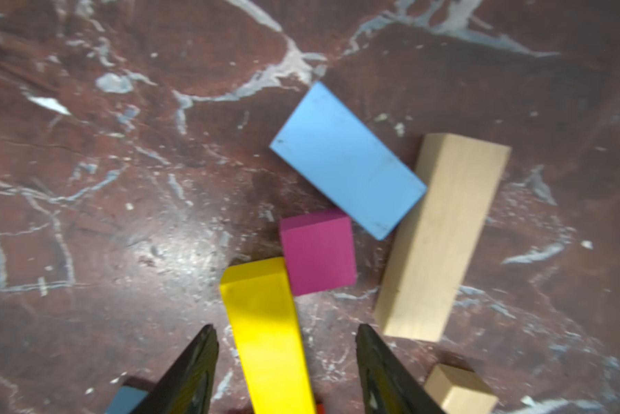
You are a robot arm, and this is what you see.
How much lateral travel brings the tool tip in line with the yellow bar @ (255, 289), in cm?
Left: 1.4 cm
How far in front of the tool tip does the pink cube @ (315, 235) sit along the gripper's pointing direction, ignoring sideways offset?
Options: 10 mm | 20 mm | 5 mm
20 mm
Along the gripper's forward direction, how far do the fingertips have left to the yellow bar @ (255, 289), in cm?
1.3 cm
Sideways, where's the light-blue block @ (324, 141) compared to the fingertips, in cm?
Right: 1.4 cm
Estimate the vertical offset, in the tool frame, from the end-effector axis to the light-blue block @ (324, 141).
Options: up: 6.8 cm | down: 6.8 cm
up: 6.8 cm
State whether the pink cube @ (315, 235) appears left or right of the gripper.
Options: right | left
right
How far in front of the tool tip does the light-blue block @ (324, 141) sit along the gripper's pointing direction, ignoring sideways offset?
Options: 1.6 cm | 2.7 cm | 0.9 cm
2.7 cm
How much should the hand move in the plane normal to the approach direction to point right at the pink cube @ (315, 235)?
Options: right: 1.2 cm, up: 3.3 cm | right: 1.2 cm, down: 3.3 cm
right: 1.2 cm, up: 3.3 cm
